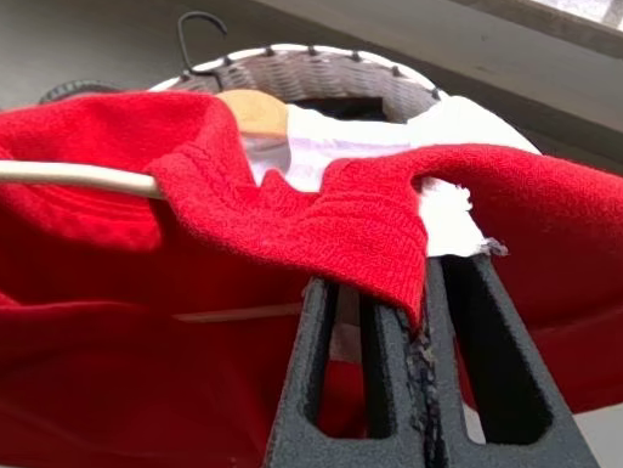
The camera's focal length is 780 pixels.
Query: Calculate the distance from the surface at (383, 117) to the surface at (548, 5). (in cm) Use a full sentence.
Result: The straight-line distance between the surface at (383, 117) and the surface at (548, 5) is 20.8 centimetres.
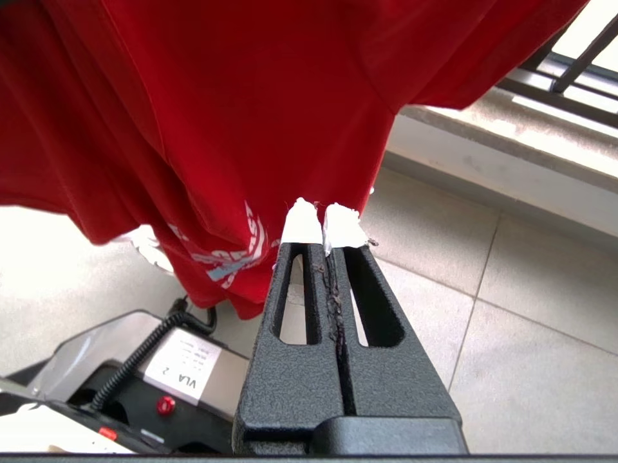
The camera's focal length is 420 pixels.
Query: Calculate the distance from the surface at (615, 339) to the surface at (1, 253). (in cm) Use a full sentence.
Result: The straight-line distance between the surface at (615, 339) and the surface at (1, 253) is 148.1 centimetres.
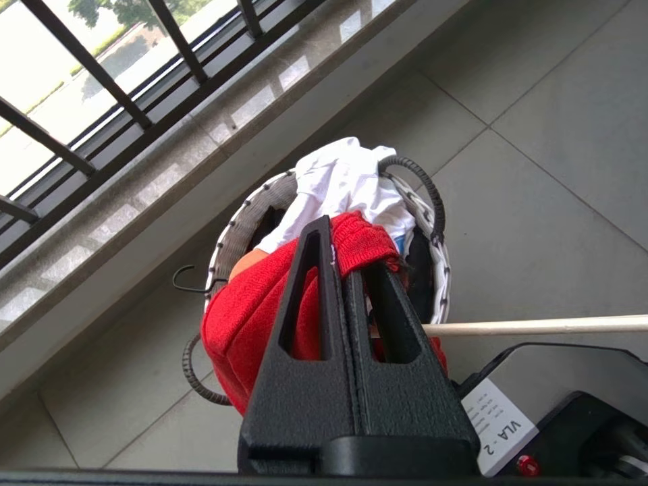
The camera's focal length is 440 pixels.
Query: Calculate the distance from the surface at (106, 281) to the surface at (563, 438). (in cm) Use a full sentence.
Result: The straight-line distance between the surface at (106, 281) and the surface at (563, 438) is 82.9 centimetres.
